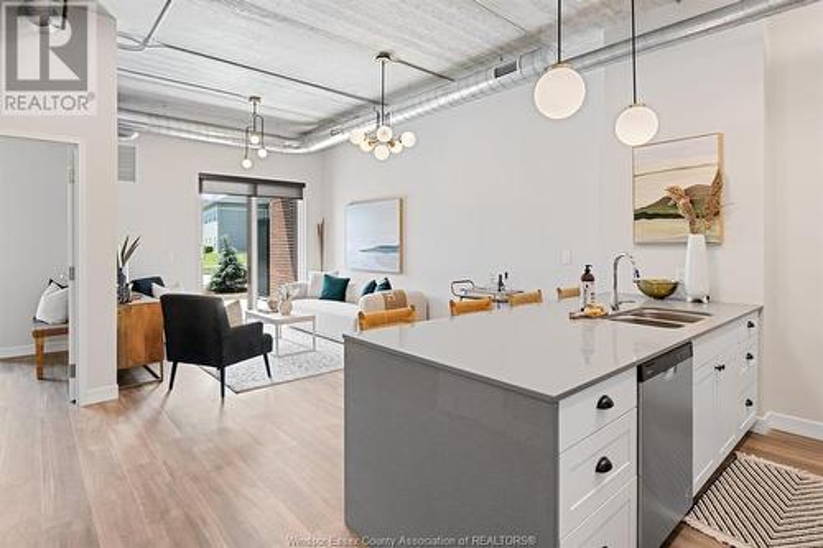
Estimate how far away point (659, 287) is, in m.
3.428
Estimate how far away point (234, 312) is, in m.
4.430
